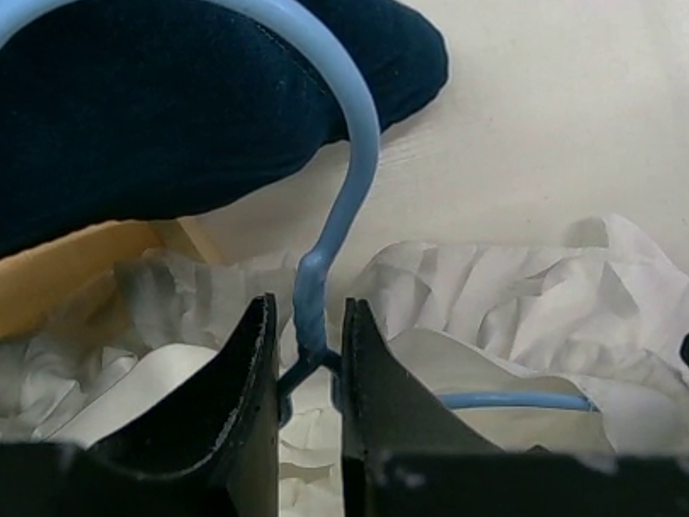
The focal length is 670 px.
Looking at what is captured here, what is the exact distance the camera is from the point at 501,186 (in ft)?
1.522

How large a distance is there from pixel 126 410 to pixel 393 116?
0.736ft

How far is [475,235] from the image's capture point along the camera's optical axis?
46.6cm

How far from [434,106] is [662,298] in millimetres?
257

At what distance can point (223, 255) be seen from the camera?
46.7cm

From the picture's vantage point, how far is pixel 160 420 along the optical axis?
0.082 meters

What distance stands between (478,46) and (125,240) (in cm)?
27.2

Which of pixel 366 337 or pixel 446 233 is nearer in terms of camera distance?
pixel 366 337

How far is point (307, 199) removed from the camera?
0.464m

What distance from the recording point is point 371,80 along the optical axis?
0.264 meters

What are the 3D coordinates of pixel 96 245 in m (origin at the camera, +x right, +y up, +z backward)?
(-0.168, 0.009, -0.452)

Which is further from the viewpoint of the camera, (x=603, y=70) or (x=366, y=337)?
(x=603, y=70)

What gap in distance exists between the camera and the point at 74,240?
456 millimetres

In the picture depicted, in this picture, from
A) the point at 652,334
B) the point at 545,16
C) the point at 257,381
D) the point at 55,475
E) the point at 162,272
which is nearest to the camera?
the point at 55,475

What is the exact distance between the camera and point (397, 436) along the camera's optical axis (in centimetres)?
7.7

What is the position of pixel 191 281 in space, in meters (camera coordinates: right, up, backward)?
(-0.084, -0.012, -0.369)

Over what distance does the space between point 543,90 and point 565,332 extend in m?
0.275
